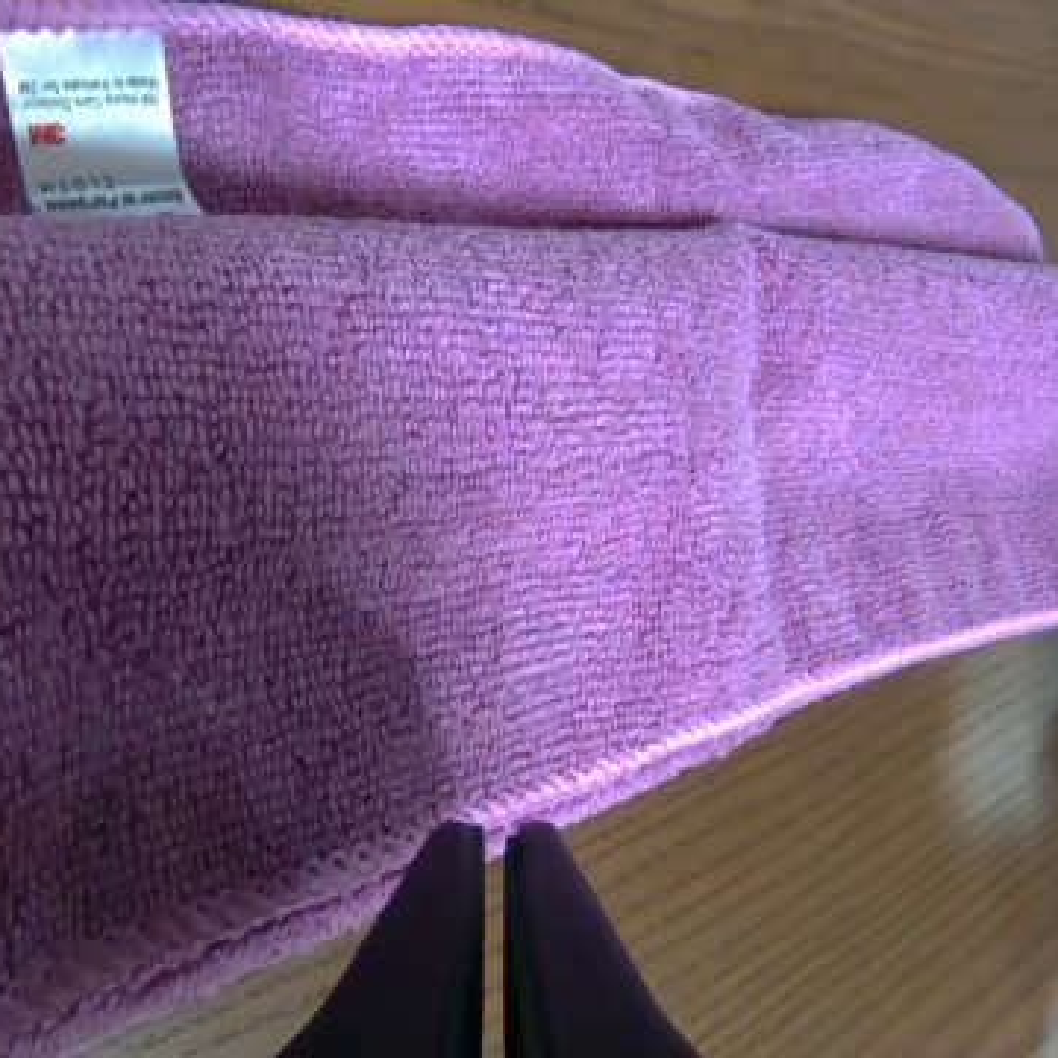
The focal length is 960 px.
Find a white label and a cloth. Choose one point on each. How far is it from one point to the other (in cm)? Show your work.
White label: at (83, 77), depth ≈ 11.4 cm
Cloth: at (227, 542), depth ≈ 9.4 cm
Gap across the image ≈ 6.0 cm
Depth gap = 11.4 - 9.4 = 2.0 cm
Total distance = √(gap across the image² + depth gap²) = √(6.0² + 2.0²) = 6.3 cm
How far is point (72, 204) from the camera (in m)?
0.12
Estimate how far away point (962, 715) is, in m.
0.23
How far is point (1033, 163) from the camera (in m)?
0.29
